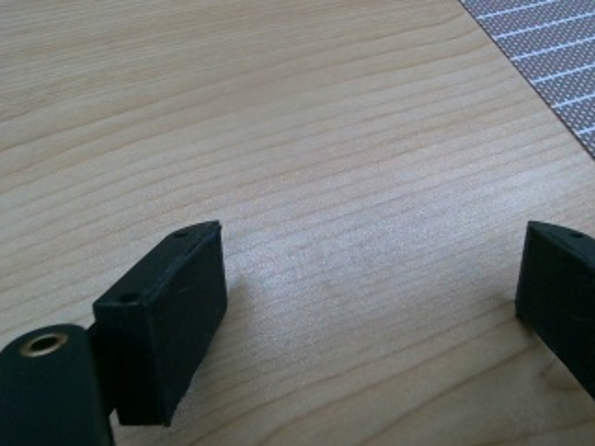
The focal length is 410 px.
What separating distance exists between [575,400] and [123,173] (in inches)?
5.40

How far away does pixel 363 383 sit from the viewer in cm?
9.4

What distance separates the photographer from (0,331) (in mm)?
108

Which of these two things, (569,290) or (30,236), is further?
(30,236)

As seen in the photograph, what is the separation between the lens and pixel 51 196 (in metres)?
0.13

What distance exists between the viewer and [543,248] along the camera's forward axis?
7.8 centimetres

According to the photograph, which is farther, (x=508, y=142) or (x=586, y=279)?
(x=508, y=142)

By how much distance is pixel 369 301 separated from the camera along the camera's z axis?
0.339 ft

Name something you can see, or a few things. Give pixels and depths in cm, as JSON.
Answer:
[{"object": "desk", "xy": [311, 140], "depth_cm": 13.1}]

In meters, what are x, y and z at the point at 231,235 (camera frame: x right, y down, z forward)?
(-0.018, 0.003, 0.116)

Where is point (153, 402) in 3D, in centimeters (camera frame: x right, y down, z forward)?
(-2.3, 2.9, 6.7)

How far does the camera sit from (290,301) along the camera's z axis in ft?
0.34

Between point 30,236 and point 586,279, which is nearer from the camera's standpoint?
point 586,279

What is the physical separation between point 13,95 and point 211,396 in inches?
5.06

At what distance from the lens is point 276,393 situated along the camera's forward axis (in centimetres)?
9.5

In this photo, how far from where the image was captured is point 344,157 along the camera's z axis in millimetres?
127

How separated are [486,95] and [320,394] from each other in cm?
11.2

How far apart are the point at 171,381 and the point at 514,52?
0.509 feet
